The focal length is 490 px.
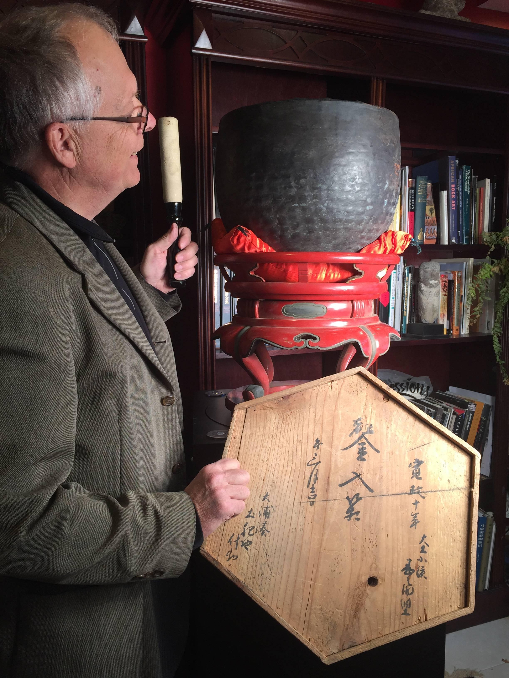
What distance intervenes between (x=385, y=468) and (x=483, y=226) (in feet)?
5.44

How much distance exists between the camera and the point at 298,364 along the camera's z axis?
2154 millimetres

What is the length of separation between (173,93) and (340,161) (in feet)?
3.81

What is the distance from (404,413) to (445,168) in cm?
160

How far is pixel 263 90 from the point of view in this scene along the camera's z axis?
193 cm

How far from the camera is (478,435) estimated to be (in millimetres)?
2100

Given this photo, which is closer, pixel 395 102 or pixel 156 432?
pixel 156 432

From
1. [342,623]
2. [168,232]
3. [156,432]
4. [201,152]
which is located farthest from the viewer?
[201,152]

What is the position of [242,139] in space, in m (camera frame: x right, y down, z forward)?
(-0.02, -0.38, 0.92)

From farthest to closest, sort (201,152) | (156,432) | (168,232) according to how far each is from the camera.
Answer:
1. (201,152)
2. (168,232)
3. (156,432)

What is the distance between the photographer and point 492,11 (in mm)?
2254

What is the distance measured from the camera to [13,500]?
0.62 m

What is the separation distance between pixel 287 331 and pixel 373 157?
1.17 ft

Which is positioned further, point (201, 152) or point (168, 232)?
point (201, 152)

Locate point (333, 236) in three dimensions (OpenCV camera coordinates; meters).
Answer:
(0.15, -0.20, 0.93)

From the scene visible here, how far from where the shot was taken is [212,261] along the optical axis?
1.67m

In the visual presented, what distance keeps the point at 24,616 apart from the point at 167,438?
350 millimetres

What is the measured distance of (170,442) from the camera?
3.00 feet

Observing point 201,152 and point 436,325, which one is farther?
point 436,325

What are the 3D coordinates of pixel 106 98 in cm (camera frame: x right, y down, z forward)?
(-25, -40, 81)

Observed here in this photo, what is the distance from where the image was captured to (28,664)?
753mm

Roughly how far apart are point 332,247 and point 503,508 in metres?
1.76

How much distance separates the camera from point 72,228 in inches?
33.3
